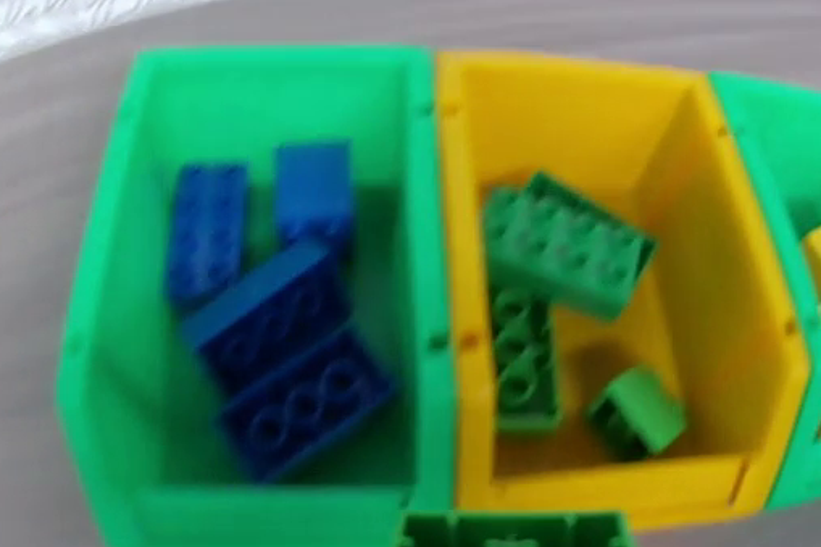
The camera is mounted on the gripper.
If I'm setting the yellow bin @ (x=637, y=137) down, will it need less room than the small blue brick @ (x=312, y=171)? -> No.
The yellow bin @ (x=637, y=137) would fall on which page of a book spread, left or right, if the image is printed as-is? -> Right.
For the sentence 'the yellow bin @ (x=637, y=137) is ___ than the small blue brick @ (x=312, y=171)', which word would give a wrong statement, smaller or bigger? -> Smaller.
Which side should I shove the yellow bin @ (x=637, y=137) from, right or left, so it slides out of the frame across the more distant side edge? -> Right.
